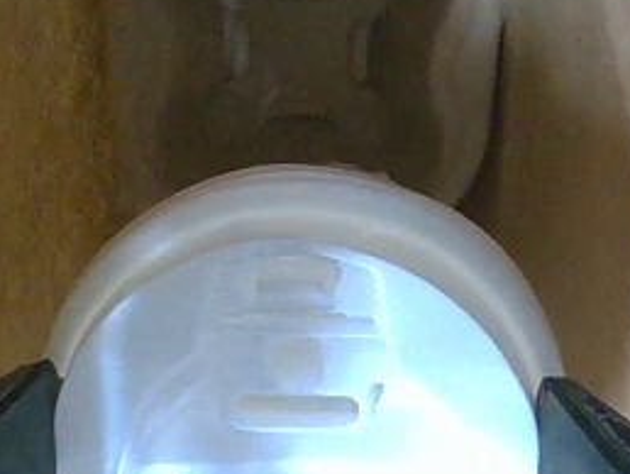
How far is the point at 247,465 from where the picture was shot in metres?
0.145

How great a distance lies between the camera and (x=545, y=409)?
0.136m

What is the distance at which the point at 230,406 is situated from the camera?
143 mm

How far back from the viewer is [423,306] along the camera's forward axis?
5.43 inches

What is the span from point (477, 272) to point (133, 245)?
0.165 ft

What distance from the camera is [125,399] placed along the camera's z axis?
0.465 ft

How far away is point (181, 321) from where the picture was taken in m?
0.140

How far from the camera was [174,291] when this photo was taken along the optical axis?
0.138 metres

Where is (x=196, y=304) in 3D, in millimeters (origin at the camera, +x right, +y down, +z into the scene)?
(-17, 10, 139)

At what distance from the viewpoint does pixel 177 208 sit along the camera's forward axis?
0.459 ft

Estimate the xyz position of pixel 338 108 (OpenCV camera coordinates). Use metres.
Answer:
(0.006, -0.032, 0.242)

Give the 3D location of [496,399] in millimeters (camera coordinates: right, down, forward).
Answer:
(27, 24, 140)

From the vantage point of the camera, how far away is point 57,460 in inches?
5.45

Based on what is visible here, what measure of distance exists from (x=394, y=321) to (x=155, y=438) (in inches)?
1.58
